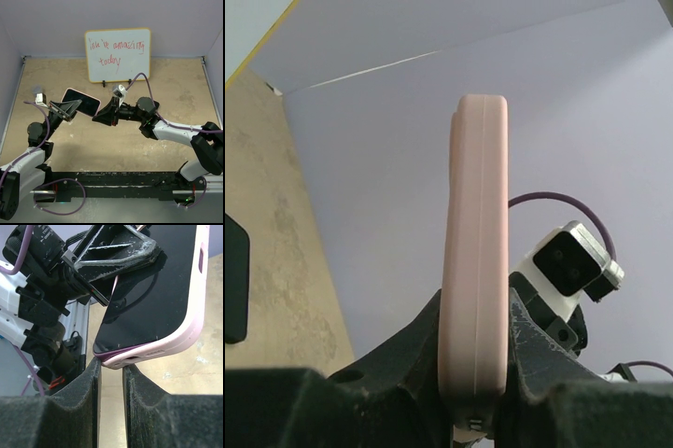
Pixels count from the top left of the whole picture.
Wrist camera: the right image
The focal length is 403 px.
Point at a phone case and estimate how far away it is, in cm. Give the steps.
Position in the image: (475, 271)
Opposite edges: (443, 267), (508, 267)
Size in pixels = 508 − 443 = 65 px
True size ≈ 1.2 cm
Depth = focal length × true size ÷ size in pixels = 403 × 1.2 ÷ 65 = 7.4 cm
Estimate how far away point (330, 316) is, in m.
0.735
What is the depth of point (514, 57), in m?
0.922
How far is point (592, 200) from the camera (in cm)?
88.8
